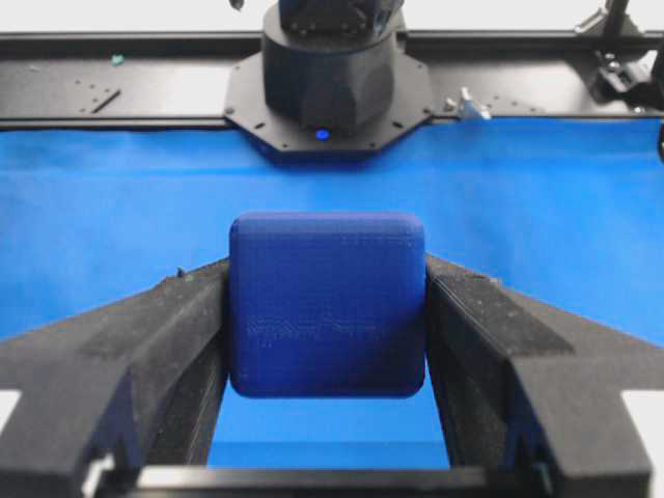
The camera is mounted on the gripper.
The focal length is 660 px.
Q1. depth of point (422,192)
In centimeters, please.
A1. 58

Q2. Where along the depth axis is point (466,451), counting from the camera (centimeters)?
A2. 13

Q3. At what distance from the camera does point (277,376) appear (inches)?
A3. 6

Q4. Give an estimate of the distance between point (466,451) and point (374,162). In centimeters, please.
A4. 49

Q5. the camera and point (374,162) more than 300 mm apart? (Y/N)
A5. Y

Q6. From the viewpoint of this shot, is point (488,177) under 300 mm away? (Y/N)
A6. N

